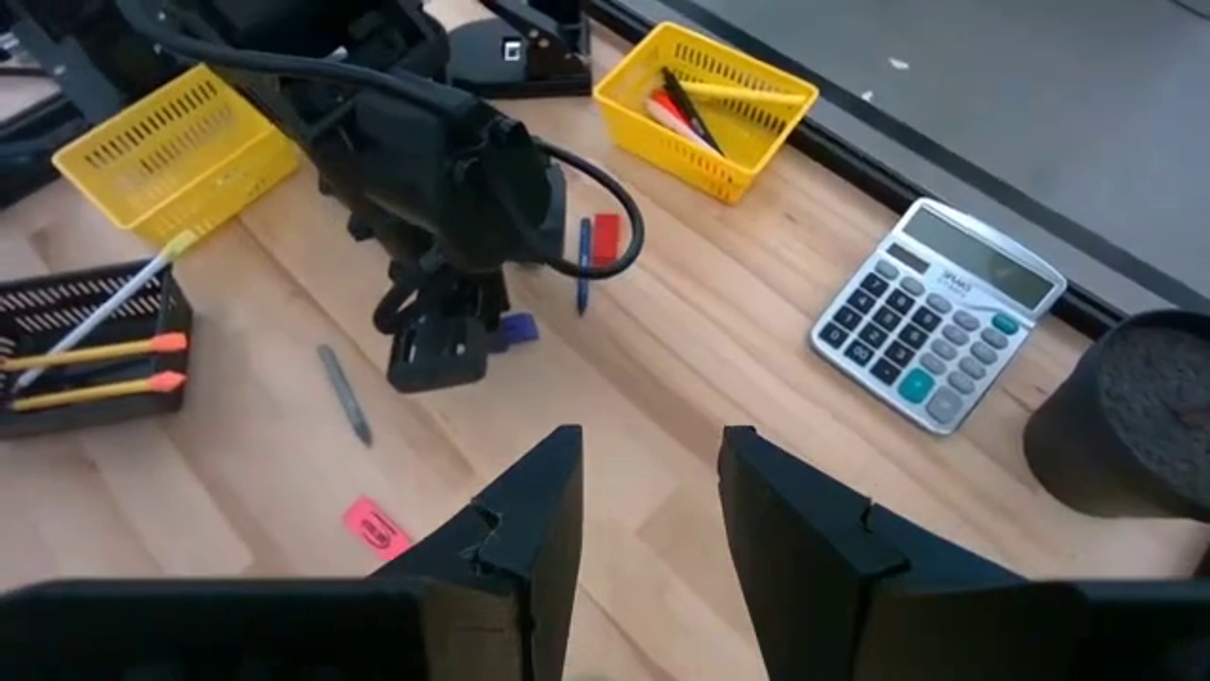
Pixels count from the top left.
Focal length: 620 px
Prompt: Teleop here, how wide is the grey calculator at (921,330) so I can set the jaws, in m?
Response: 0.12m wide.

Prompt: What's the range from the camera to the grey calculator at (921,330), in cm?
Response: The camera is 44cm from the grey calculator at (921,330).

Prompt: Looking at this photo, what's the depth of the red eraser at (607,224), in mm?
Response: Roughly 503mm from the viewpoint.

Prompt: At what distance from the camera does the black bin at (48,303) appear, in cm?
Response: 45cm or so.

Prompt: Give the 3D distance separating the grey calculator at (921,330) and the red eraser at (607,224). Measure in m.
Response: approx 0.25m

